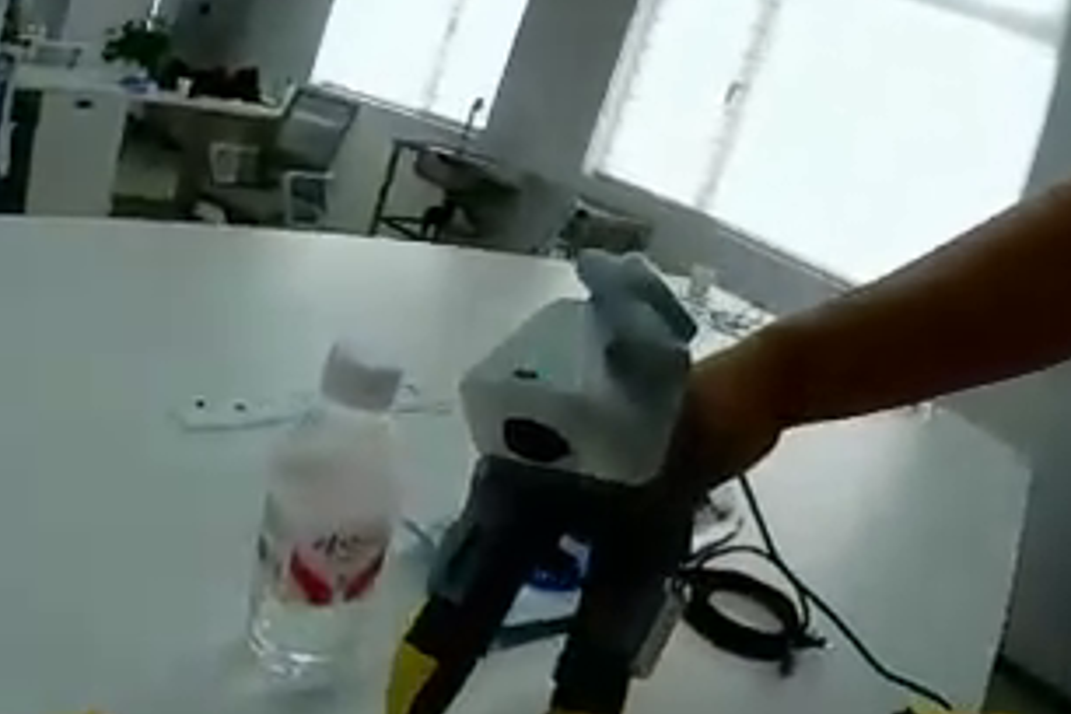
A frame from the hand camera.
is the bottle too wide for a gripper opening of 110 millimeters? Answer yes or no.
No.
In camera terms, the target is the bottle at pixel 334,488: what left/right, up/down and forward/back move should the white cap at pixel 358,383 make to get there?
Left: 13 millimeters, down: 44 millimeters and forward: 8 millimeters.
